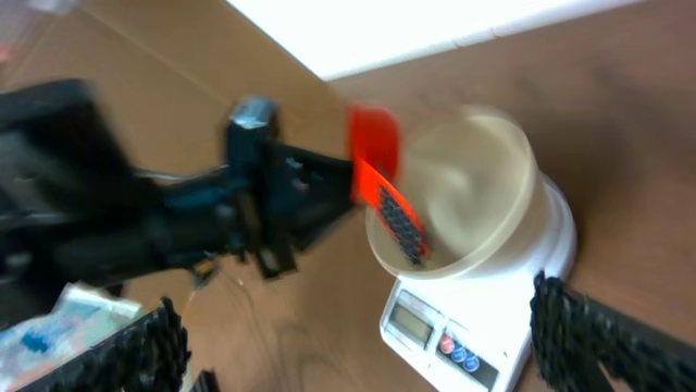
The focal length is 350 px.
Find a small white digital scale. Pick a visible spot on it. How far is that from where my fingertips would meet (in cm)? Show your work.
Where the fingertips would meet: pixel (343, 324), depth: about 9.5 cm
Small white digital scale: pixel (455, 328), depth: about 32.9 cm
Forward = object depth - fingertip depth = 32.9 - 9.5 = 23.4 cm
Right of the fingertips: about 10.3 cm
Down from the fingertips: about 9.0 cm
Straight-line distance = sqrt(forward^2 + right^2 + down^2) = sqrt(23.4^2 + 10.3^2 + 9.0^2) = 27.1 cm
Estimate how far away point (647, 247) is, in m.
0.267
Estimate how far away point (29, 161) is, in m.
0.161
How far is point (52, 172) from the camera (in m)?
0.167
